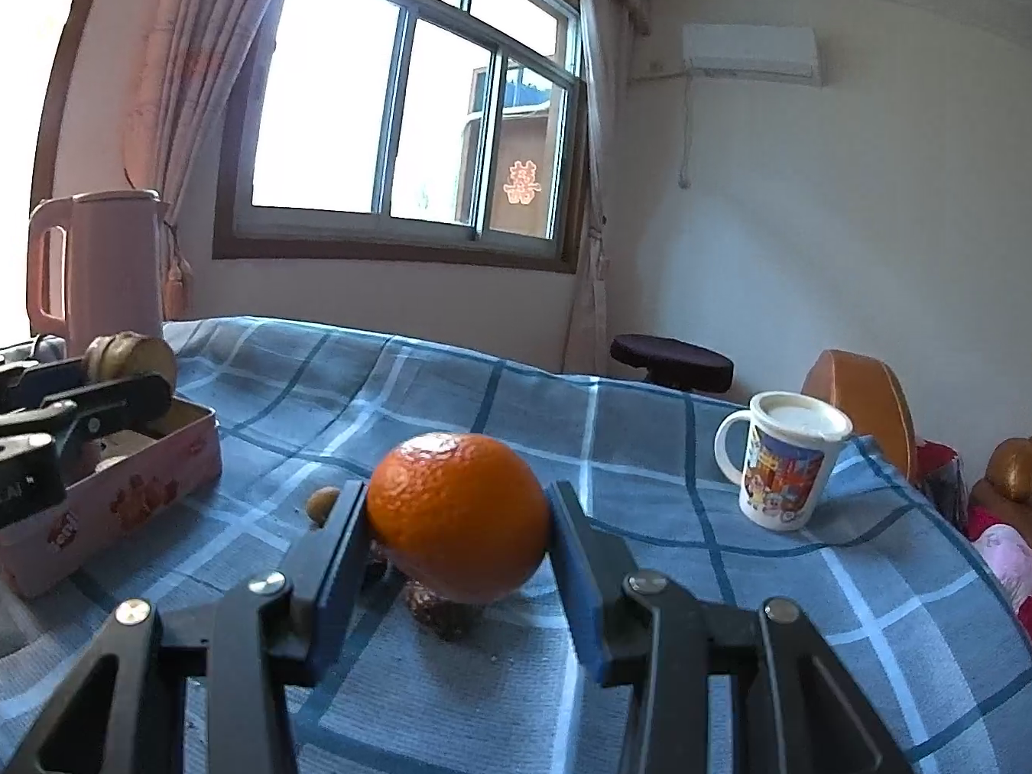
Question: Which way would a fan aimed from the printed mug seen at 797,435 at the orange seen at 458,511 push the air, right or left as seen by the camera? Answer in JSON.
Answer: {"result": "left"}

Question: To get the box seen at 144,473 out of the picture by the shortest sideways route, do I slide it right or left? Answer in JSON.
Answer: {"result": "left"}

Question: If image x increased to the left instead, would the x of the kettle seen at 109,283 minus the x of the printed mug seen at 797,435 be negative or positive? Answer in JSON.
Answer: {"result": "positive"}

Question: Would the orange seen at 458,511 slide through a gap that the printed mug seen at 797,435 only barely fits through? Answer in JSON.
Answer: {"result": "yes"}

